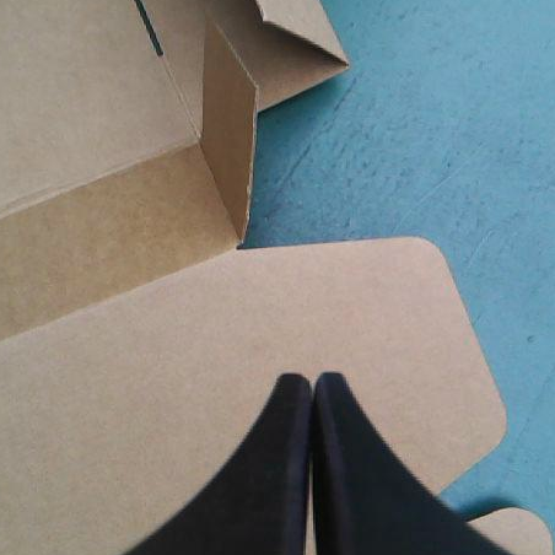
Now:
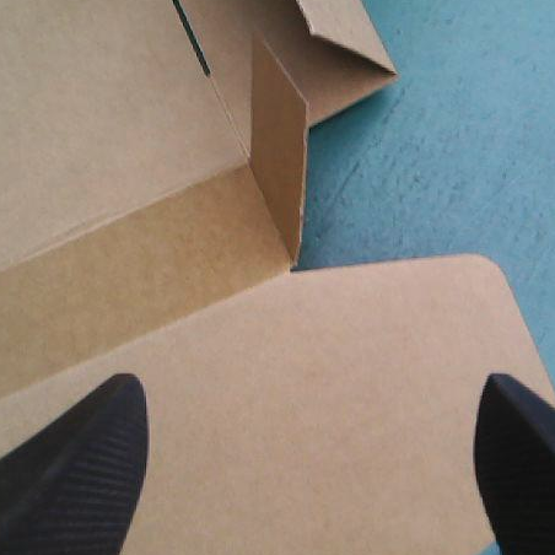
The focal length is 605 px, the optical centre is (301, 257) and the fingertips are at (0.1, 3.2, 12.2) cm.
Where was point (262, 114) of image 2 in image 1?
[213, 97]
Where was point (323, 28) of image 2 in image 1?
[276, 16]
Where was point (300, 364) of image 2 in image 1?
[244, 337]
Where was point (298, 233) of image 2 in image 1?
[246, 213]
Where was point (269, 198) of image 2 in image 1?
[218, 178]
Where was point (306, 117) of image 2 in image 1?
[256, 101]
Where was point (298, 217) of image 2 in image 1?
[246, 197]
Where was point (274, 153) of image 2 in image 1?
[224, 135]
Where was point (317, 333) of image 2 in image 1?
[262, 308]
